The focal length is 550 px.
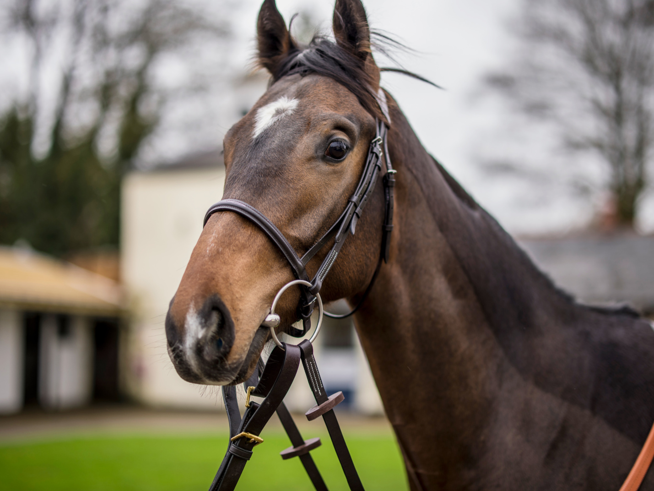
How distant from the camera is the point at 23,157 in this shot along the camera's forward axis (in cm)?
2218

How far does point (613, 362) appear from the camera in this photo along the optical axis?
6.68ft

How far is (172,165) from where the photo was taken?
20.4m

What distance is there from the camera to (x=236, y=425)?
5.44 ft

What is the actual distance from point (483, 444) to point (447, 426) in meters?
0.13

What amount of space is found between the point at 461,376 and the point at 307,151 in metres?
0.92

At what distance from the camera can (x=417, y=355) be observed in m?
1.84

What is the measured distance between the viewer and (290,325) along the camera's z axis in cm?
159

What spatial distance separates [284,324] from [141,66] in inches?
873

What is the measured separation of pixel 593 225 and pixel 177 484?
15789mm

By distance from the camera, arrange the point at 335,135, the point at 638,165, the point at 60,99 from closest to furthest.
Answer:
the point at 335,135, the point at 638,165, the point at 60,99

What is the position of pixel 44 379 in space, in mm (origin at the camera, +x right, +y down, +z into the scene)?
(-9390, 4420, 18206)

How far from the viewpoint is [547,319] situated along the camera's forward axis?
206 cm

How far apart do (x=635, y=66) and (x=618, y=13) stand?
5.70 ft

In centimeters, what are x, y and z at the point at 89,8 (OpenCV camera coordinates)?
(-889, -888, 2013)

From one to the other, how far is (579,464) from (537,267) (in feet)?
2.42

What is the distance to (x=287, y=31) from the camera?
2.03m

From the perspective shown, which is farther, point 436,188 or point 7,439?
point 7,439

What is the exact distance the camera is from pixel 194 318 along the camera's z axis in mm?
1308

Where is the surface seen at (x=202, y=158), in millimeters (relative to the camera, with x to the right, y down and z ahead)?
(-4723, -3294, 20576)

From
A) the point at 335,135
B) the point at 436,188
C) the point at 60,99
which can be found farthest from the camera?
the point at 60,99

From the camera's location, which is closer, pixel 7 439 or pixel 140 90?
pixel 7 439

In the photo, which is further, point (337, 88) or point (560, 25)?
point (560, 25)
